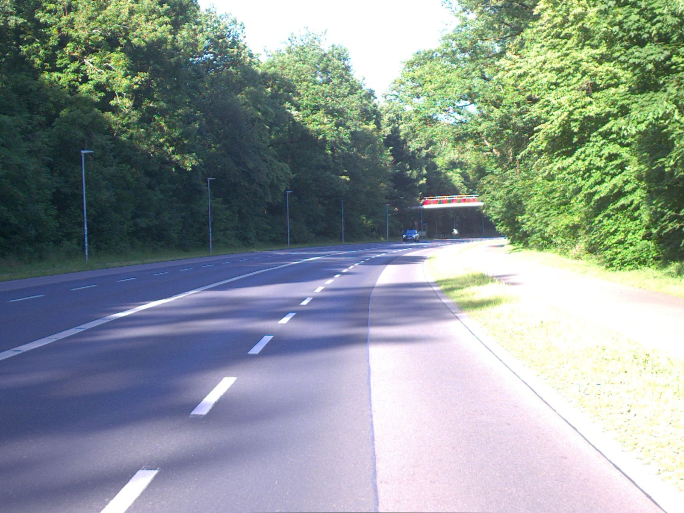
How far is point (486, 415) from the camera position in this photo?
1279 cm

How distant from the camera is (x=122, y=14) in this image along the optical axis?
239 ft

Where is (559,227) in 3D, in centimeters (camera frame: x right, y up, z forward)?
(1085, 143, 7303)

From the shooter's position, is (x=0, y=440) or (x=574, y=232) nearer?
(x=0, y=440)

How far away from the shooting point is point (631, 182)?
144 ft

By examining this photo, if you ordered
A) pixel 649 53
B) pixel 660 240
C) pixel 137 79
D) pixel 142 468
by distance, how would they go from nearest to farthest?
pixel 142 468 → pixel 649 53 → pixel 660 240 → pixel 137 79

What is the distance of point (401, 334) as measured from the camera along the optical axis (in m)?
22.8

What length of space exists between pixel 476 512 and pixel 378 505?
0.59 metres

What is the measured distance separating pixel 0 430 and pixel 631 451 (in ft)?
16.1

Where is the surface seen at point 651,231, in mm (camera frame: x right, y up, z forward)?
(9475, 769, 44657)

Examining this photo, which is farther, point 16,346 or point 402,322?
point 402,322

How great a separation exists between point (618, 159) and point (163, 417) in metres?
34.0

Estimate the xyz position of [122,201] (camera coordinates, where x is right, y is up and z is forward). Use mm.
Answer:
(-11530, 2851, 77244)

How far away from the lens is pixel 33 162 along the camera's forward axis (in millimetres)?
63747

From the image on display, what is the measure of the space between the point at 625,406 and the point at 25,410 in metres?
5.30

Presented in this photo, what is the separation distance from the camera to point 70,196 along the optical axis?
259 ft

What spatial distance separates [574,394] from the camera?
47.1ft

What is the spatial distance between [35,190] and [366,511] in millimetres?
60731

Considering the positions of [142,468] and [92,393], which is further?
[92,393]

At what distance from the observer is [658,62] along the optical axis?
2963cm

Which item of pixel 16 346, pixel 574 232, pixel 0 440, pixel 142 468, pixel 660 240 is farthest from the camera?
pixel 574 232

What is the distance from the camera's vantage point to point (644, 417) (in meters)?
12.5

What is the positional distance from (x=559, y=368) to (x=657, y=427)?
5.12 metres
